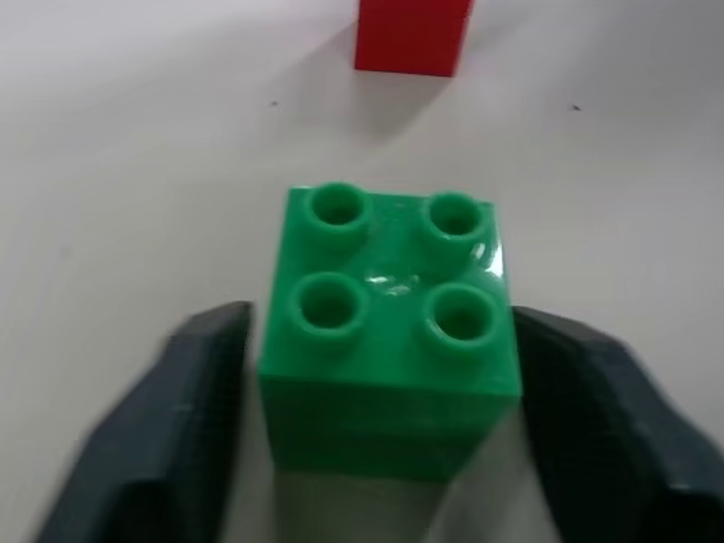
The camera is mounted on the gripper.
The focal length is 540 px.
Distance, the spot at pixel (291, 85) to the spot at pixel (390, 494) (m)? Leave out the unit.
0.116

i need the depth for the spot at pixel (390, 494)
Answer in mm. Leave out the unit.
92

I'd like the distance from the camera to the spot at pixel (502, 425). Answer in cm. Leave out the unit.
9.9

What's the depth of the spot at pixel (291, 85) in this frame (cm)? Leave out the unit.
15.7

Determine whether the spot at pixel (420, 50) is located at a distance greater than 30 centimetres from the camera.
nope

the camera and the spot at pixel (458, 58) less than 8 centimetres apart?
nope

